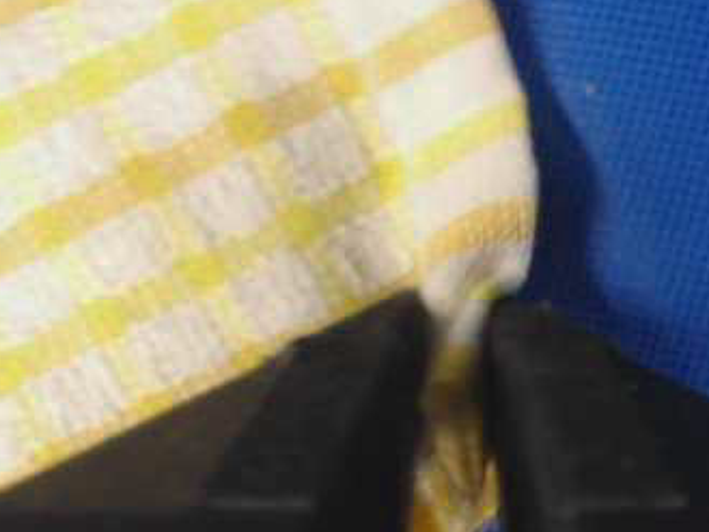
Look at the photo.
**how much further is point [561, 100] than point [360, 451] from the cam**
~2.3 in.

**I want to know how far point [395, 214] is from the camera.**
~6.3 in.

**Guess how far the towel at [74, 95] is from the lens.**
~6.4 in.

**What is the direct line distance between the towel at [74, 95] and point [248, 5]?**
~0.9 in.

